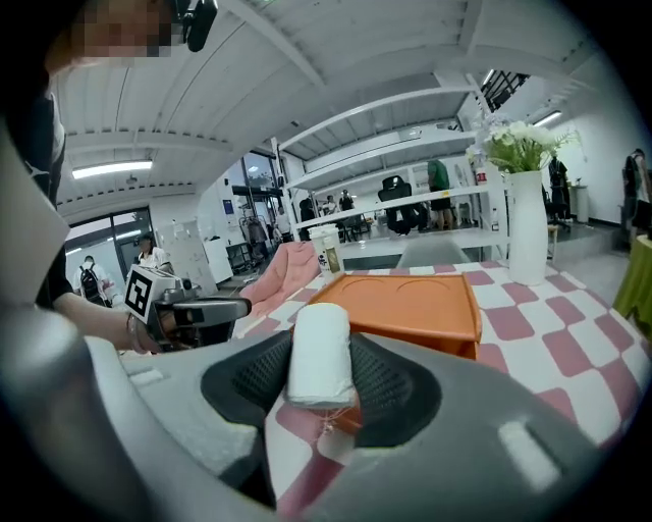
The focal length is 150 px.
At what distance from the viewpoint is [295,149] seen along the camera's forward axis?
147.1 centimetres

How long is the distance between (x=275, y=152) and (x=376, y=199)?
16.324ft

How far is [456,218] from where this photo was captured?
2846 millimetres

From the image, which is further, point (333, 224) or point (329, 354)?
point (333, 224)

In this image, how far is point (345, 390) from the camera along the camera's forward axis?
0.080m

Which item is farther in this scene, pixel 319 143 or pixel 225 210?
pixel 225 210

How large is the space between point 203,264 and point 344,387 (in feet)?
13.309

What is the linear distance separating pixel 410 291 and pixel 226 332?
29.4 cm

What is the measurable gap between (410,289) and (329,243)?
0.247m

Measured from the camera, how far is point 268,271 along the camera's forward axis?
1.498 meters

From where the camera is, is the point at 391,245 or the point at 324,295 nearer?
the point at 324,295

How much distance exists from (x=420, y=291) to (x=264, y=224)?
5614mm

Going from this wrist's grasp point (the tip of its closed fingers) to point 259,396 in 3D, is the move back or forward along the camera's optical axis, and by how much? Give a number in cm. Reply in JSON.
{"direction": "back", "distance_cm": 4.0}

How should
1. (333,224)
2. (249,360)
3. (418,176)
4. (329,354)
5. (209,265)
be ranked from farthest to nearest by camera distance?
(418,176) > (209,265) > (333,224) > (329,354) > (249,360)

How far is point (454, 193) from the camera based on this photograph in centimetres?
87.7

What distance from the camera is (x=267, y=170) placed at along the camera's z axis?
560.9cm

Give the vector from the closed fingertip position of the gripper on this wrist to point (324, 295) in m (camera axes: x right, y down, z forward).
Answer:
(0.008, 0.017, 0.180)

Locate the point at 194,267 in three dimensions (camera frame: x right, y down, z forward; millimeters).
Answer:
(-2864, 209, 2811)

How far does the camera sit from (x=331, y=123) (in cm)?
108.8

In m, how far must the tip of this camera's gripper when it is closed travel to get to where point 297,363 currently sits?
0.026

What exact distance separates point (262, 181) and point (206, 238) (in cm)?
331.6

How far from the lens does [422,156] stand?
46.74 inches

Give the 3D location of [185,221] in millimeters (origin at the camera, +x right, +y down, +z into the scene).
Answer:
(-3062, -810, 2699)

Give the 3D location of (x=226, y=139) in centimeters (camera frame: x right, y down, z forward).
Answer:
(-167.1, -205.1, 199.4)

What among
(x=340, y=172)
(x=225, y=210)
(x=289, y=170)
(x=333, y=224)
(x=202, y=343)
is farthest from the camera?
(x=289, y=170)

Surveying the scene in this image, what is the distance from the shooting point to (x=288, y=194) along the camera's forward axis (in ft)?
4.811

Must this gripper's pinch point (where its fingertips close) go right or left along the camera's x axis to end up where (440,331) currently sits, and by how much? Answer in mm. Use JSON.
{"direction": "right", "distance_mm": 130}
